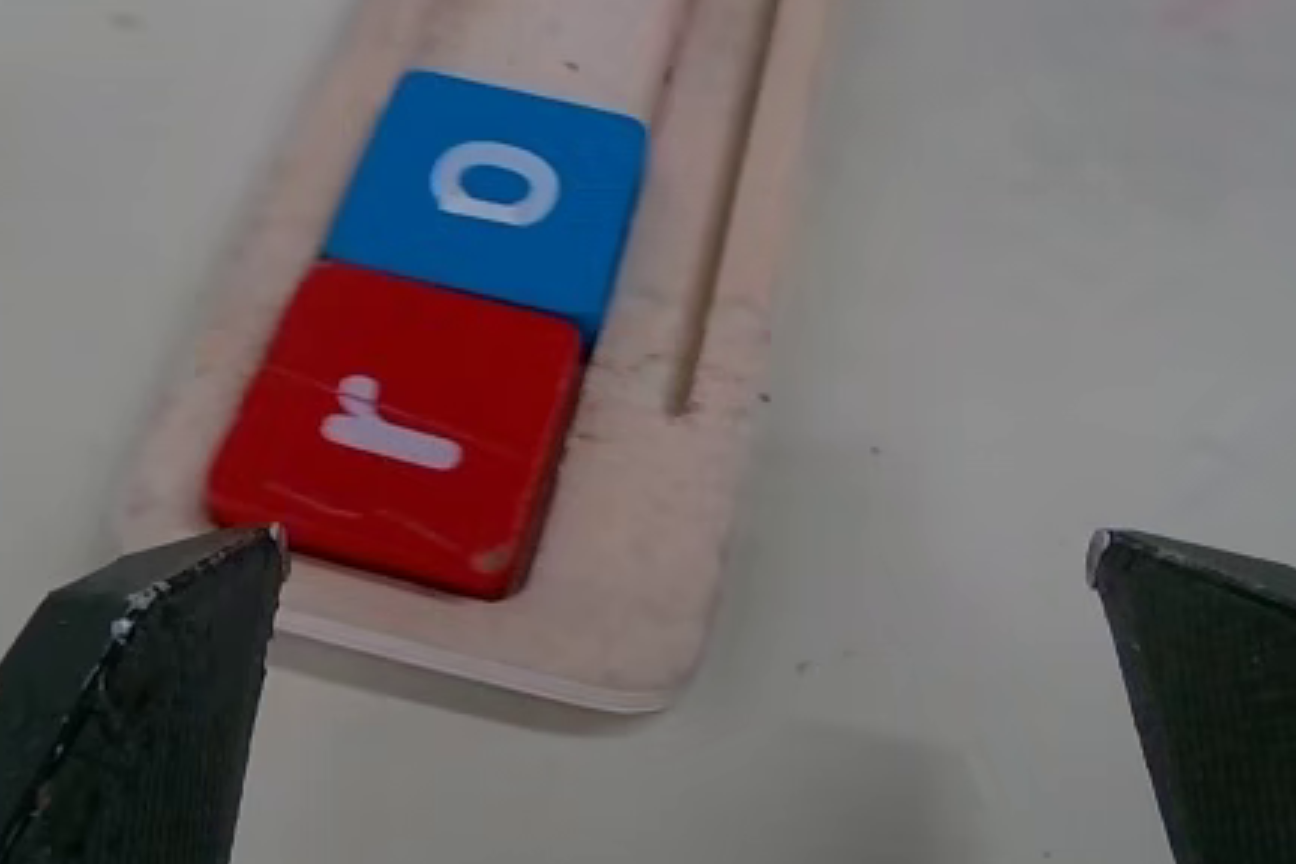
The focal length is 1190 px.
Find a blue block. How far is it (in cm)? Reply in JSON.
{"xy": [490, 190], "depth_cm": 14.3}
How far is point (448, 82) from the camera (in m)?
0.15
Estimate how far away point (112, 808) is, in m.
0.07
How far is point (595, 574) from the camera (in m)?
0.13
